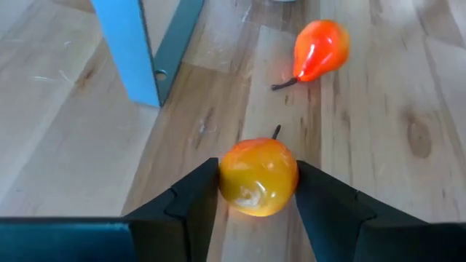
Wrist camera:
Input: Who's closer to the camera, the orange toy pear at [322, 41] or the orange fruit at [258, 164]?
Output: orange fruit
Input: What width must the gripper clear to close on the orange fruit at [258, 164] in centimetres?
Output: 3.1
